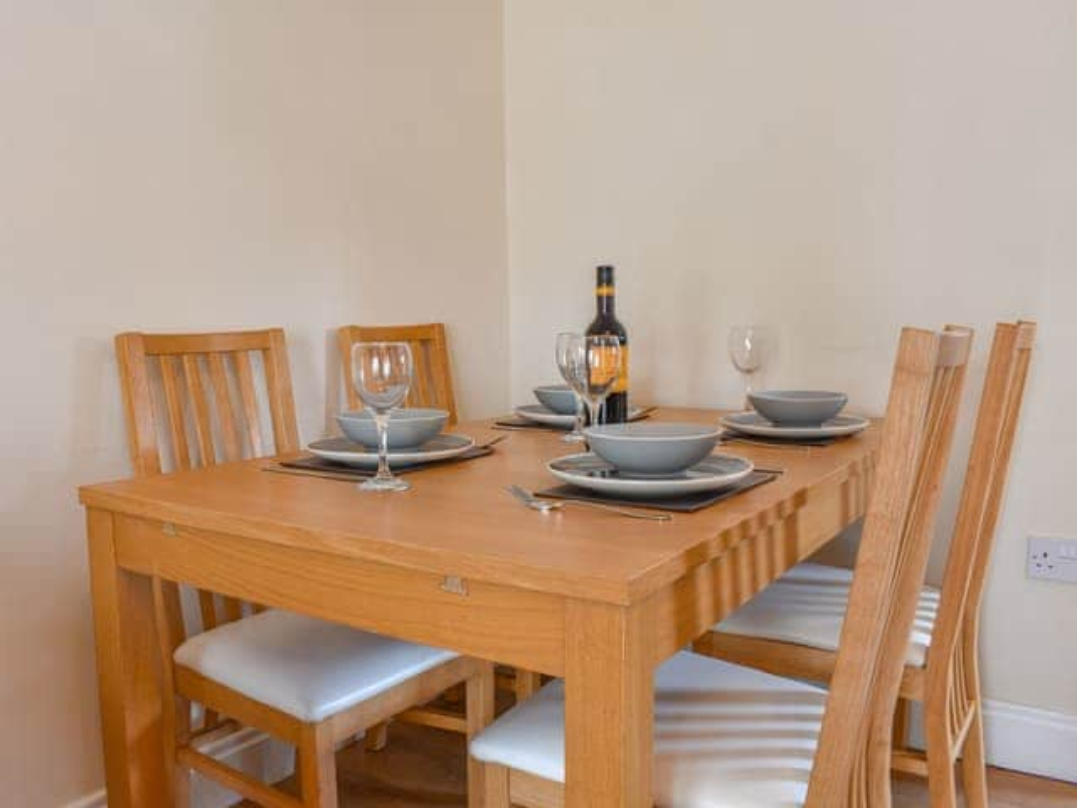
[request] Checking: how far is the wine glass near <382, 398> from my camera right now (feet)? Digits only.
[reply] 6.4
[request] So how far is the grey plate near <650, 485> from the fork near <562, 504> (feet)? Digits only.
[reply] 0.4
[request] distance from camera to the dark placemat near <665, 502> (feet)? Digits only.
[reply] 6.0
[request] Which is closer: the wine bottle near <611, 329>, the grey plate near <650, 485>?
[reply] grey plate
